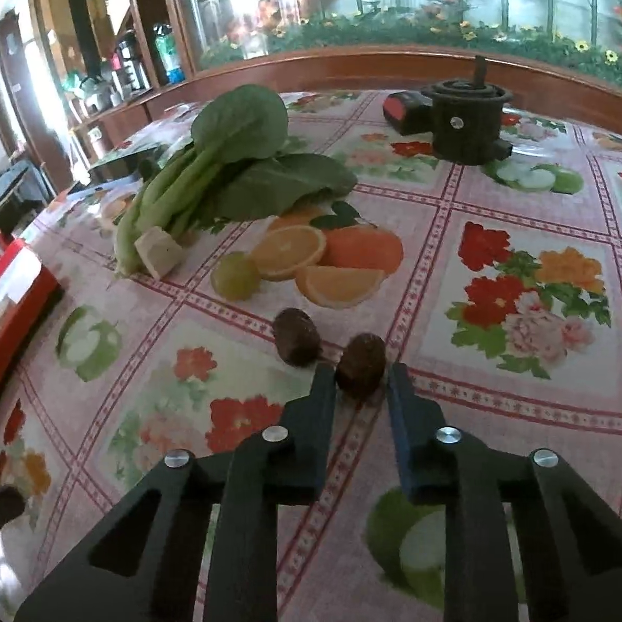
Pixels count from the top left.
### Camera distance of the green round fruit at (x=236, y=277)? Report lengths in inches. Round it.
6 in

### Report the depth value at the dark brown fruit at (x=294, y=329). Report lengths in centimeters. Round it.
13 cm

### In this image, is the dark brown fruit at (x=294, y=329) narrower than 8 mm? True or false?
false

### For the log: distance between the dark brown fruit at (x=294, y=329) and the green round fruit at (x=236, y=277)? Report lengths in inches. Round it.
2 in

